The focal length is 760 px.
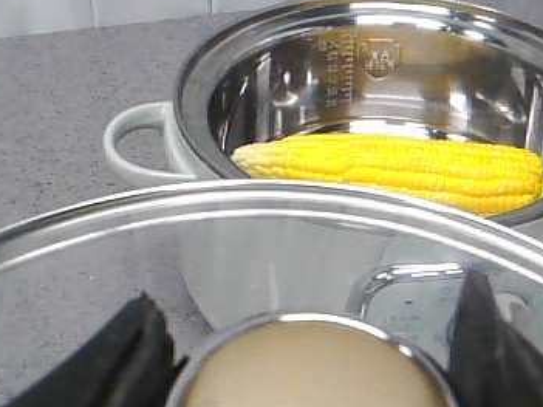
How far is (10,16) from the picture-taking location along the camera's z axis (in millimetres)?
728

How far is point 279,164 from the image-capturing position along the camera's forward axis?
0.435 metres

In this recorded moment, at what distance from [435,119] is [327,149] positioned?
103mm

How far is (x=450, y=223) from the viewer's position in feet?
0.618

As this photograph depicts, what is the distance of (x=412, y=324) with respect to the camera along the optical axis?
215mm

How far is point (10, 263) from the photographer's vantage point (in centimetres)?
18.2

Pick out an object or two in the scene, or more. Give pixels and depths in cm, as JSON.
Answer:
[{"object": "yellow corn", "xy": [395, 169], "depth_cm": 41.3}]

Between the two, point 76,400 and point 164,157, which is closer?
point 76,400

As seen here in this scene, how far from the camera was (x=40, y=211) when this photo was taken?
53.8 cm

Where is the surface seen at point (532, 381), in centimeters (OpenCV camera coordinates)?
(3.2, 2.2, 9.2)

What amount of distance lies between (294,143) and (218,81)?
2.27 inches

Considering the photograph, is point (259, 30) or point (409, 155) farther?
point (259, 30)

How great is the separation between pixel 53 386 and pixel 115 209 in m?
0.105

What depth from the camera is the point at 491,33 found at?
18.12 inches

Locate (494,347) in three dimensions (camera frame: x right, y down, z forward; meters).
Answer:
(0.031, 0.020, 0.105)

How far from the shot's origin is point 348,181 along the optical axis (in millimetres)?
427

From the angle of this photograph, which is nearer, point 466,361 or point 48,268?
point 466,361

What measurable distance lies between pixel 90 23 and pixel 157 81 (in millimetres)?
126
